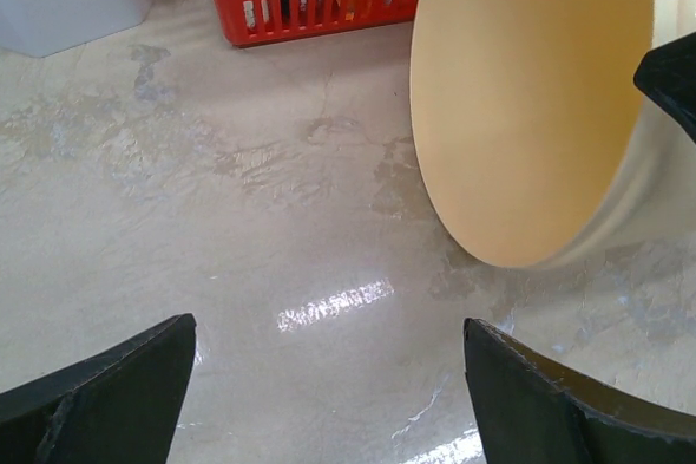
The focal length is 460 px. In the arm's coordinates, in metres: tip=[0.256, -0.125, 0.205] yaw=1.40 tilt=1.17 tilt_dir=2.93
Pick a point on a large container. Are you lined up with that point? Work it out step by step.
Large container: at (40, 10)
Spot straight below the gripper: (308, 371)
Offset right in the picture: about -0.209 m
Offset up in the picture: about 0.254 m
Picture right, in the arm's axes = (cos(yaw), sin(yaw)) = (cos(1.40), sin(1.40)) = (0.170, 0.985)
Picture up, in the arm's axes = (-sin(yaw), cos(yaw)) = (-0.985, 0.170)
Move = offset right * picture right + offset up * picture up = -0.209 * (0.170, 0.985) + 0.254 * (-0.985, 0.170) = (-0.286, -0.163) m
Target = tip + move = (0.256, -0.125) + (-0.286, -0.163) = (-0.030, -0.288) m
Length of the move = sqrt((-0.286)^2 + (-0.163)^2) = 0.329 m
Lined up (within 0.02 m)? 0.329 >= 0.02, so no
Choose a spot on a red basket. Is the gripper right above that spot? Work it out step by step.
Red basket: at (263, 4)
Spot straight below the gripper: (308, 371)
Offset right in the picture: about -0.046 m
Offset up in the picture: about 0.272 m
Picture right, in the arm's axes = (cos(yaw), sin(yaw)) = (cos(1.40), sin(1.40)) = (0.170, 0.985)
Picture up, in the arm's axes = (-sin(yaw), cos(yaw)) = (-0.985, 0.170)
Move = offset right * picture right + offset up * picture up = -0.046 * (0.170, 0.985) + 0.272 * (-0.985, 0.170) = (-0.276, 0.001) m
Target = tip + move = (0.256, -0.125) + (-0.276, 0.001) = (-0.020, -0.124) m
Length of the move = sqrt((-0.276)^2 + 0.001^2) = 0.276 m
Lined up (within 0.02 m)? 0.276 >= 0.02, so no
